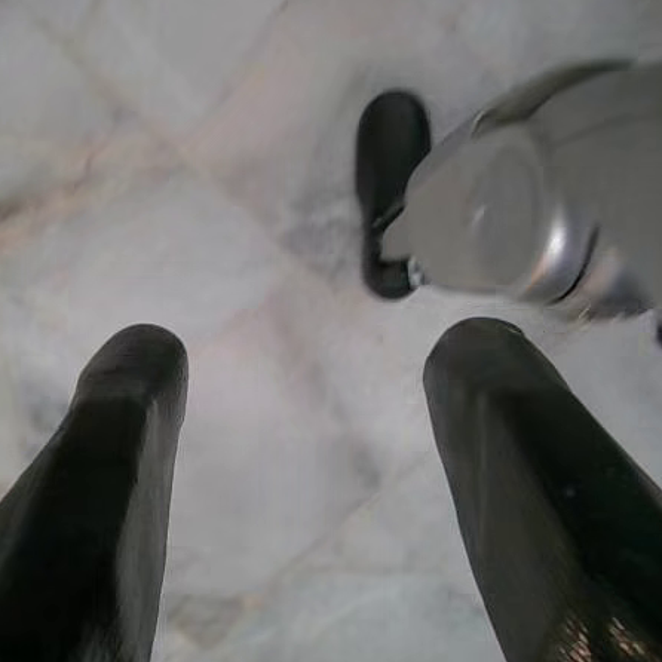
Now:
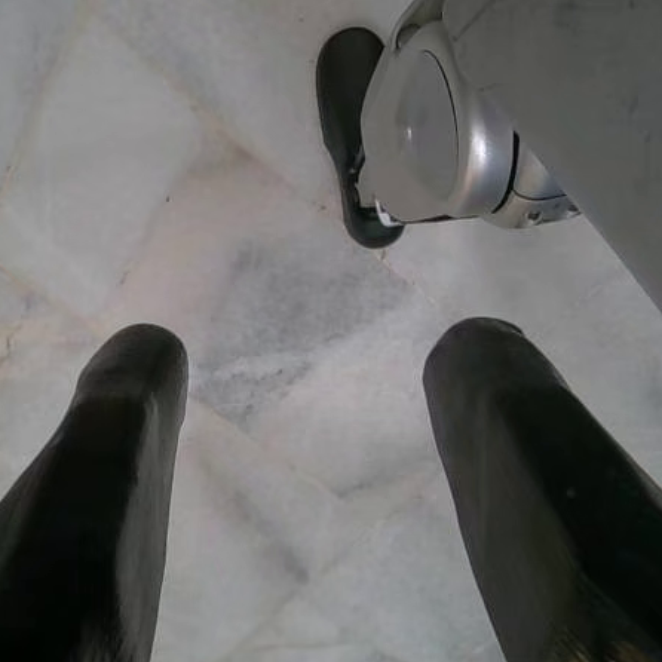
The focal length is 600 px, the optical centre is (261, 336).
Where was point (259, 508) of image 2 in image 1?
[337, 387]
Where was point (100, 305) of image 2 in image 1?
[194, 126]
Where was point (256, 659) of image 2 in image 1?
[307, 583]
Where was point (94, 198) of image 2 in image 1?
[206, 0]
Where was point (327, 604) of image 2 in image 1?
[398, 518]
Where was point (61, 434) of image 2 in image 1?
on the gripper
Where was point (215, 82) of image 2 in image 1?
out of view
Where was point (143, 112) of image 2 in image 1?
out of view
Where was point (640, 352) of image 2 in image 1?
out of view
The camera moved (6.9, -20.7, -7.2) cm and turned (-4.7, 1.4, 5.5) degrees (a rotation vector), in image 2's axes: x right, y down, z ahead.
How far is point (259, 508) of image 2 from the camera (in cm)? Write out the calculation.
Match in image 1: (337, 387)
Lens distortion: small
Corrected for the turn = (337, 387) rotated by (4.7, -1.4, -5.5) degrees = (324, 331)
Disparity in y = 331 - 508 = -177 px
Pixels from centre = 331 - 336 = -5 px
Depth = (focal length * move down - pixels from centre * move ahead) / disparity = (600 * (-20.7) - (-5) * (-7.2)) / (-177) = (-12420 - 36) / (-177) = -12456 / (-177) = 70.4 cm
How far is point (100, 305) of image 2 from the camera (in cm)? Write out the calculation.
Match in image 1: (194, 126)
Lens distortion: small
Corrected for the turn = (194, 126) rotated by (4.7, -1.4, -5.5) degrees = (154, 77)
Disparity in y = 77 - 305 = -228 px
Pixels from centre = 77 - 336 = -259 px
Depth = (focal length * move down - pixels from centre * move ahead) / disparity = (600 * (-20.7) - (-259) * (-7.2)) / (-228) = (-12420 - 1864.8) / (-228) = -14284.8 / (-228) = 62.7 cm
